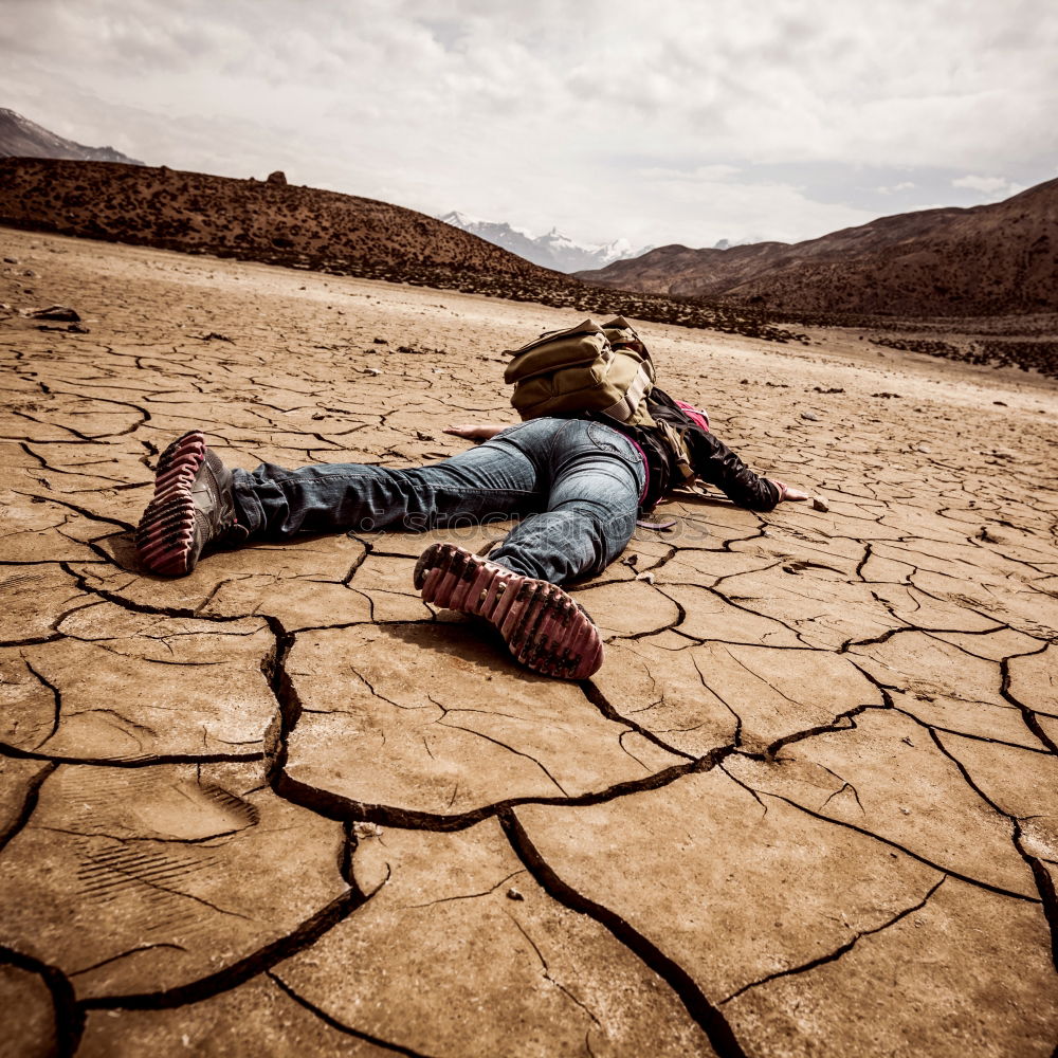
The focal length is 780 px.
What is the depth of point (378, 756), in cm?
101.4
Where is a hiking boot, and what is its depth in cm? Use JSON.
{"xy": [514, 609], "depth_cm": 118.3}
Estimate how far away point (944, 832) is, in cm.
105.1
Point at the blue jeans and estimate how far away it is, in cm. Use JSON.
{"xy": [474, 489], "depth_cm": 163.2}
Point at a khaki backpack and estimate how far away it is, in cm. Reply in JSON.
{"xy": [584, 374], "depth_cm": 168.4}
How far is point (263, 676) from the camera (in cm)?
112.8
